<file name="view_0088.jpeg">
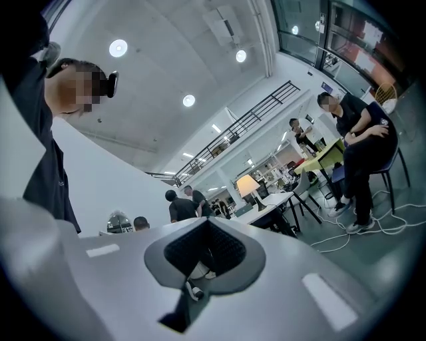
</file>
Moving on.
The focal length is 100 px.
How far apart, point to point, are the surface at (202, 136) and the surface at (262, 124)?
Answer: approx 3.58 m
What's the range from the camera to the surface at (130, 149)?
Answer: Approximately 4.74 m.
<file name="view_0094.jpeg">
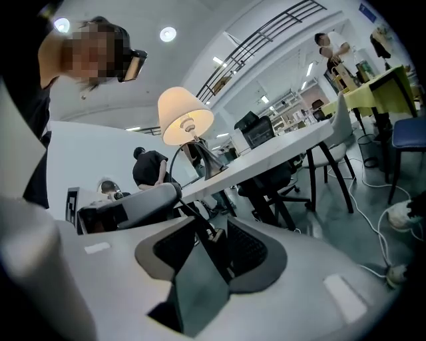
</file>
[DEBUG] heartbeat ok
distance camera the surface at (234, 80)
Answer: Estimated at 2.34 m.
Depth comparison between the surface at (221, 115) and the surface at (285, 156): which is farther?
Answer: The surface at (221, 115), I'd say.
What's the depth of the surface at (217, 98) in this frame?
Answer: 2.90 m.
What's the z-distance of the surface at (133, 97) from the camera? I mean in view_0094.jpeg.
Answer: That's 3.51 m.
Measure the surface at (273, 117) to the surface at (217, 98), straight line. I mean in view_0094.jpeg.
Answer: ~1.81 m
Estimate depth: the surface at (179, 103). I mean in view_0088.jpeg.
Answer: 4.16 m or so.
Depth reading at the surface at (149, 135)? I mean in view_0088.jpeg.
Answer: The camera is 4.76 m from the surface at (149, 135).
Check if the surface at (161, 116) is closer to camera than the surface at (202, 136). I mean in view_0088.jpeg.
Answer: yes
